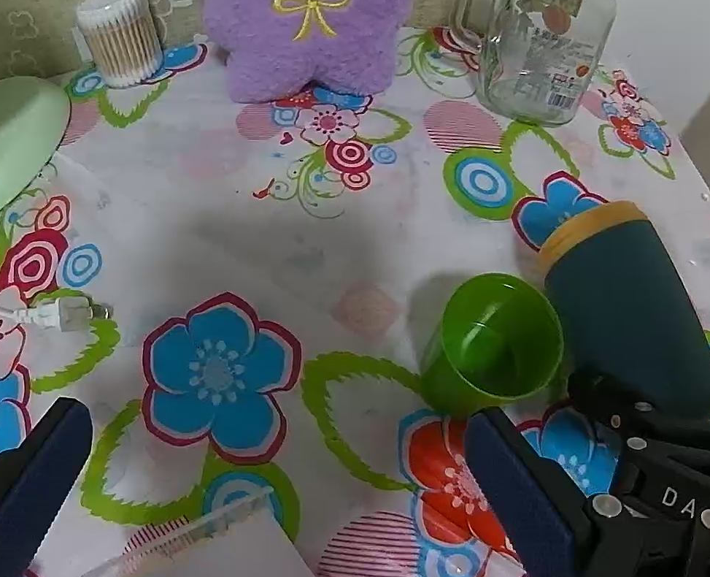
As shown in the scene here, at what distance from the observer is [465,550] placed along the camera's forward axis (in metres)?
0.168

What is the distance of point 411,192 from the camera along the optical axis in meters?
0.256

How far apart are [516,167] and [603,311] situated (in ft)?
0.429

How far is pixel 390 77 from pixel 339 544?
11.26 inches

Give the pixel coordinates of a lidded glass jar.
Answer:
(541, 23)

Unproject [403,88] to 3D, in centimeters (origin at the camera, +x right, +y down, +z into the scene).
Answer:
(3.9, -14.3, 30.2)

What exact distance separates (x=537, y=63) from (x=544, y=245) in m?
0.129

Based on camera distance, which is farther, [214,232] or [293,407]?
[214,232]

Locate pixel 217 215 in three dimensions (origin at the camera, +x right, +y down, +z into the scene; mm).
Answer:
(-76, -41, 240)

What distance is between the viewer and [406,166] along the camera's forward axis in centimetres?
26.5

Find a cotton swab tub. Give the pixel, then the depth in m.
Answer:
(122, 39), 0.260 m

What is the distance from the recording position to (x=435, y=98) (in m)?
0.301

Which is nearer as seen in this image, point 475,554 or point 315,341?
point 475,554

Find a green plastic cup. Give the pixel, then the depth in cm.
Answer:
(492, 341), 20.8 cm

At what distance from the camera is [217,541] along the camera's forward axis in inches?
4.27

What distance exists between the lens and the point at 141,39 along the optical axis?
10.75 inches

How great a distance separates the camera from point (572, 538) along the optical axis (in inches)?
2.66

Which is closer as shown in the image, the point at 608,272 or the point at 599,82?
the point at 608,272

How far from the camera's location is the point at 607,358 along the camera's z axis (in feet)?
0.557

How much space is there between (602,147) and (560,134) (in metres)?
0.038
